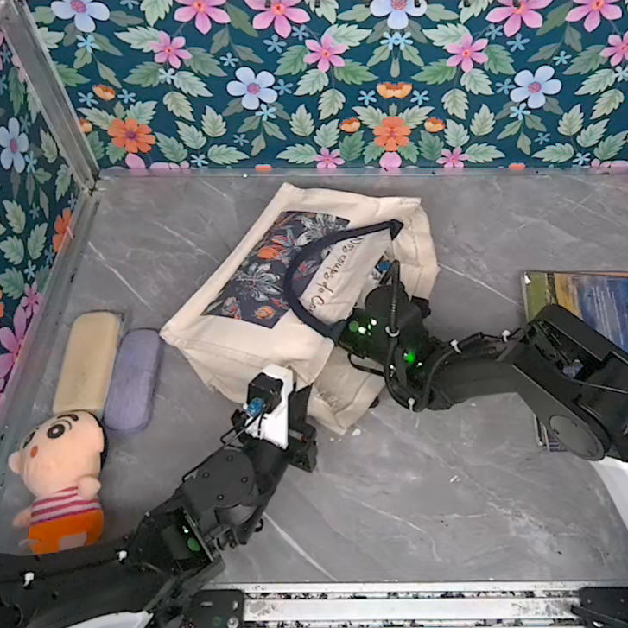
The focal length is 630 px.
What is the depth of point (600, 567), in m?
0.797
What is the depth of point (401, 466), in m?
0.878
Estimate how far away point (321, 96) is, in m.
1.136
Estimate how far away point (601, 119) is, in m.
1.174
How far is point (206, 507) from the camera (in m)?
0.598
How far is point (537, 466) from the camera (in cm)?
87.9
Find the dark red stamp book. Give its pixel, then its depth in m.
(552, 440), 0.599 m
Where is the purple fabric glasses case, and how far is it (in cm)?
(133, 383), 91.6 cm
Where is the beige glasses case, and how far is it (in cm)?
(83, 381), 91.0 cm
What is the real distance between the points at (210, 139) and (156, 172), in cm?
14.2
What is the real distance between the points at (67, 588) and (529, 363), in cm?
43.5
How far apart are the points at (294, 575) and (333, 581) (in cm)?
5.0
